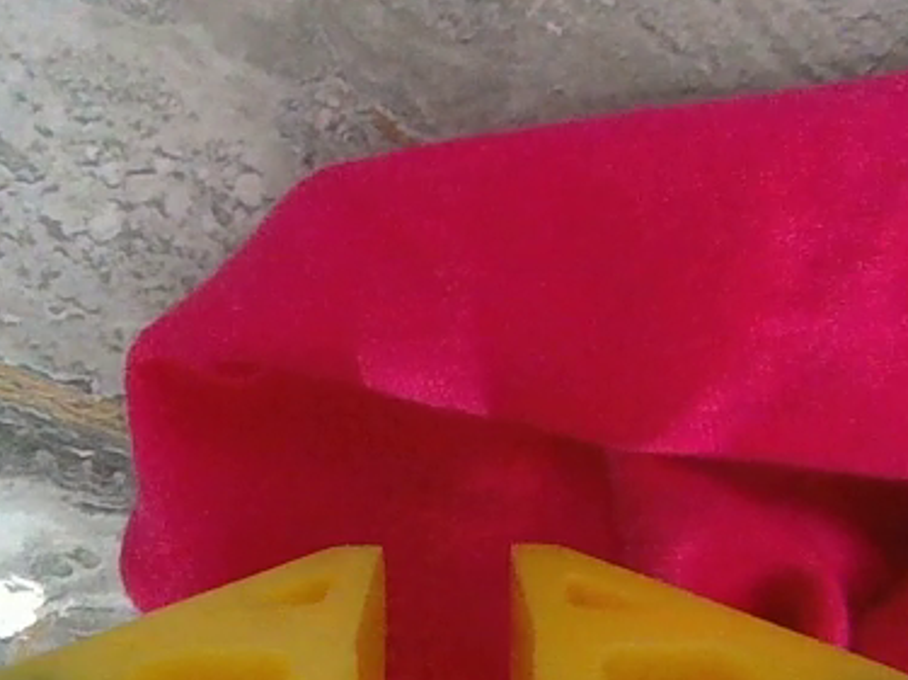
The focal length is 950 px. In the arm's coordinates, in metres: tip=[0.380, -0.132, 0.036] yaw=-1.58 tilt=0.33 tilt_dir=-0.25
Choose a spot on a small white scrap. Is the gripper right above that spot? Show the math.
Small white scrap: pixel (10, 601)
Going straight down, the gripper lands at: (444, 586)
Error right in the picture ≈ -0.049 m
Error up in the picture ≈ -0.008 m
Picture right, in the arm's axes = (cos(yaw), sin(yaw)) = (cos(-1.58), sin(-1.58)) = (-0.009, -1.000)
Picture up, in the arm's axes = (-sin(yaw), cos(yaw)) = (1.000, -0.009)
Move = error right · picture right + error up · picture up = -0.049 · (-0.009, -1.000) + (-0.008) · (1.000, -0.009) = (-0.008, 0.049) m
Target = tip + move = (0.380, -0.132) + (-0.008, 0.049) = (0.372, -0.083) m
Distance to move = √((-0.008)² + 0.049²) = 0.050 m
Lined up (within 0.02 m)? 0.050 ≥ 0.02, so no
